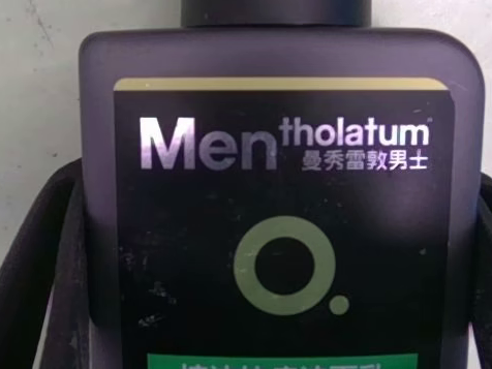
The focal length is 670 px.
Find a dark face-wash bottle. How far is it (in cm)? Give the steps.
Pixel: (282, 119)
Endpoints: (86, 191), (478, 191)
Span in pixels = 478 - 86 = 392 px
Actual span: about 6.4 cm
Depth = focal length * actual span / span in pixels = 670 * 6.4 / 392 = 10.9 cm
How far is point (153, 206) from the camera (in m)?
0.108
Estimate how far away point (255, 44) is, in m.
0.103
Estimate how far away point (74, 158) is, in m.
0.138
